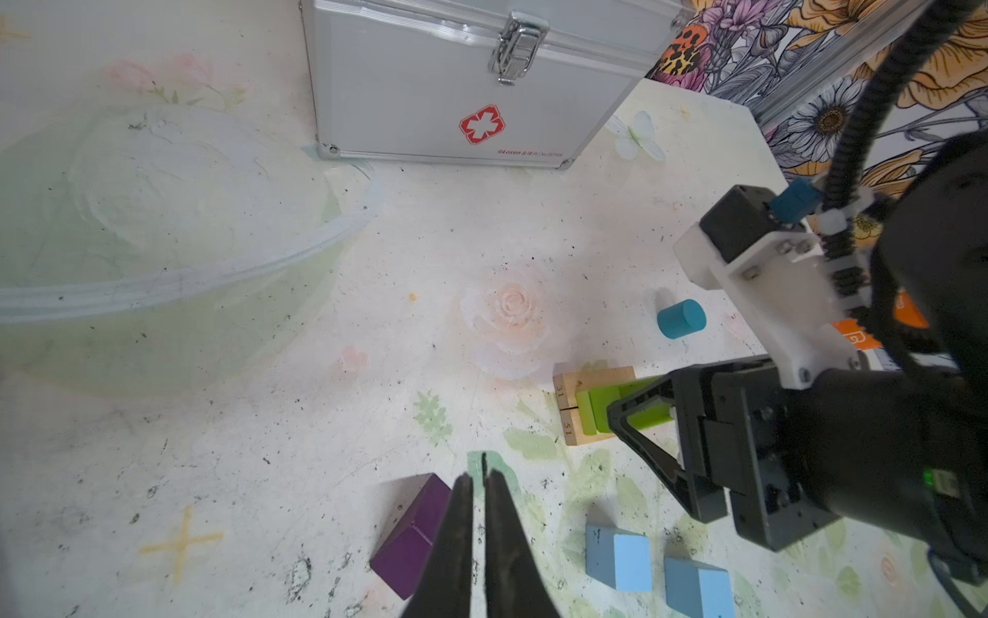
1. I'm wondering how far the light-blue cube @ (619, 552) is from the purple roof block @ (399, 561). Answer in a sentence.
Taking depth into account, the purple roof block @ (399, 561) and the light-blue cube @ (619, 552) are 142 mm apart.
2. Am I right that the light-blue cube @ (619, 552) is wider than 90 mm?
no
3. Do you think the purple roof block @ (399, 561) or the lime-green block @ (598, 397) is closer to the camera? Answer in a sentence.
The nearer to the camera, of the purple roof block @ (399, 561) and the lime-green block @ (598, 397), is the purple roof block.
